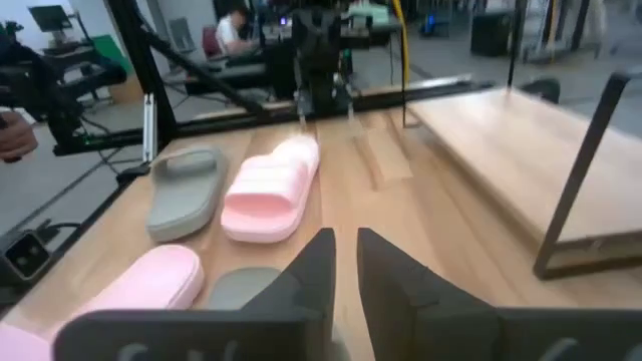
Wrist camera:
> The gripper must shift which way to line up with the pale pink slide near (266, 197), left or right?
From what I can see, left.
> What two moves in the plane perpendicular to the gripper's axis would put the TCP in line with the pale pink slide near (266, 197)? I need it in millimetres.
Move 74 mm to the left and 96 mm down.
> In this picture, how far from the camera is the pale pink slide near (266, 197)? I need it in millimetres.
Looks like 387 mm.
